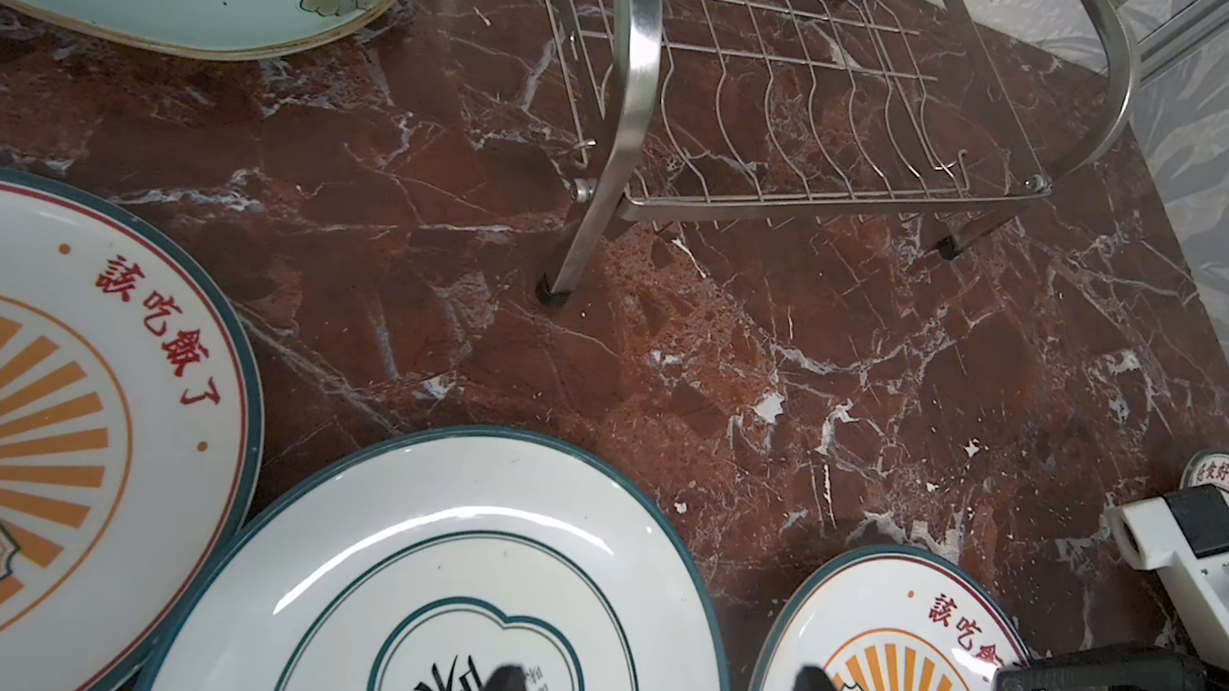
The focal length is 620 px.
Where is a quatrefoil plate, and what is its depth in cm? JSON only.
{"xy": [441, 531], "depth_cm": 24.2}
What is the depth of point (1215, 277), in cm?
66.6
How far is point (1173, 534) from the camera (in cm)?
31.6
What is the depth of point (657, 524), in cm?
26.5
